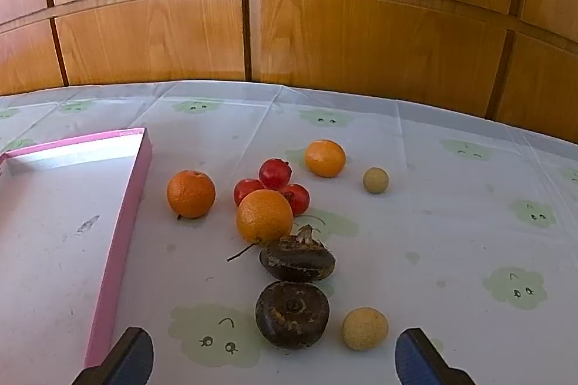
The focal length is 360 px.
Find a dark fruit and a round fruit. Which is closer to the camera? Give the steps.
Dark fruit: at (292, 314), depth ≈ 19.7 cm
Round fruit: at (191, 190), depth ≈ 27.2 cm
Comparison: 19.7 < 27.2
Closer: dark fruit
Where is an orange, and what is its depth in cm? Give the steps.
Pixel: (262, 216)
Opposite edges: (237, 227), (289, 204)
Apparent span = √((289 − 237)² + (227 − 204)²) = 57 px
Actual span ≈ 4.0 cm
Distance from the camera = focal length × actual span / apparent span = 360 × 4.0 / 57 = 25.3 cm
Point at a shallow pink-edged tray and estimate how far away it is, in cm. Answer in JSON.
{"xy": [34, 248], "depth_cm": 25.4}
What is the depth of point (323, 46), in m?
0.470
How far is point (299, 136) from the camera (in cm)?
38.9
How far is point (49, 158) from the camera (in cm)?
33.6
